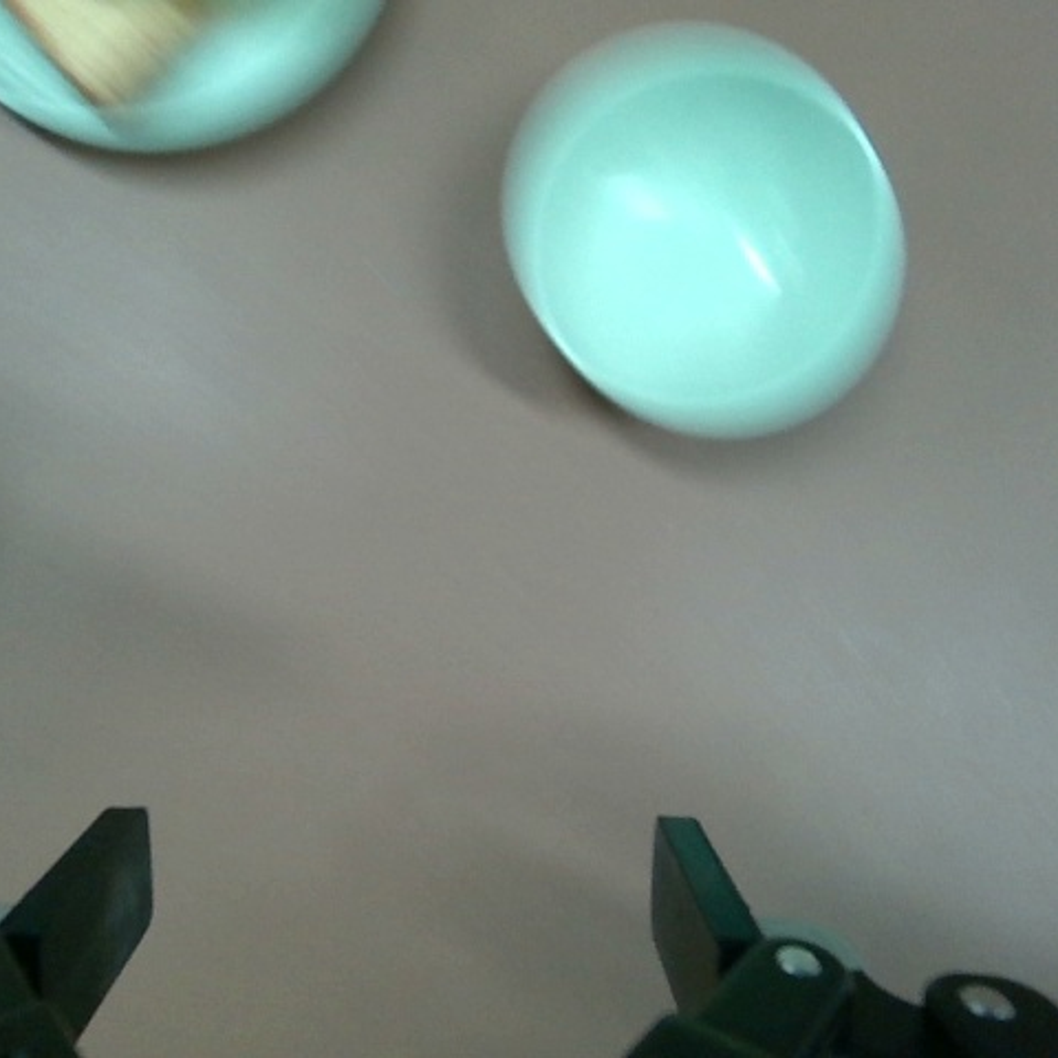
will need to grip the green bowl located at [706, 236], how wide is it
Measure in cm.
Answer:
13.6 centimeters.
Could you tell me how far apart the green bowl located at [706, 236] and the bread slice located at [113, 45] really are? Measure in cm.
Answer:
24.1 centimeters.
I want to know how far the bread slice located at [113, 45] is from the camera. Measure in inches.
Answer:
12.7 inches.
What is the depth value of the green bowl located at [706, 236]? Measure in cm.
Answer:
33.8 centimeters.
